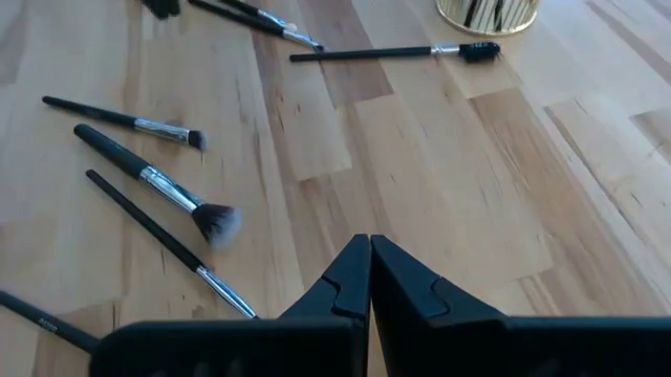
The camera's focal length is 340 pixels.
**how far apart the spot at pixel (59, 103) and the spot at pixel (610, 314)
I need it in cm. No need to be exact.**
about 36 centimetres

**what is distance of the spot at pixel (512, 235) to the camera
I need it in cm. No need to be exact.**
about 18 centimetres

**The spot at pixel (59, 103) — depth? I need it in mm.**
about 236 millimetres

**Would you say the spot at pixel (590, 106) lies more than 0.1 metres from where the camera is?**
yes

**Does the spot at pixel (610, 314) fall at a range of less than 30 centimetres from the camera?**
yes

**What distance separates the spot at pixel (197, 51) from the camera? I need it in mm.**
about 261 millimetres

